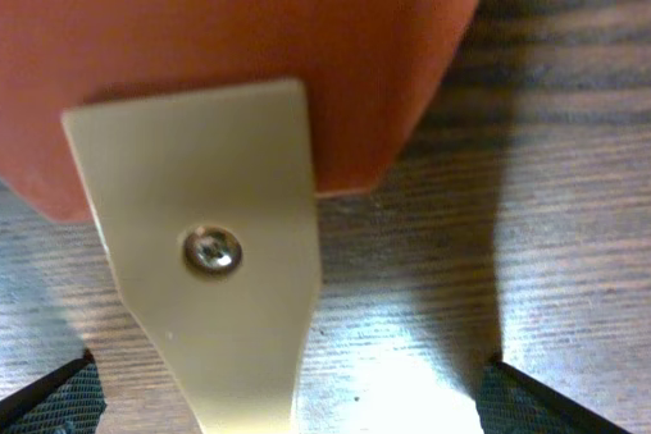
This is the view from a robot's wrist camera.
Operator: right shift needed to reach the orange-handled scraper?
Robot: No.
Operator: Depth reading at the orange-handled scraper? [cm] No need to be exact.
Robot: Approx. 7 cm.
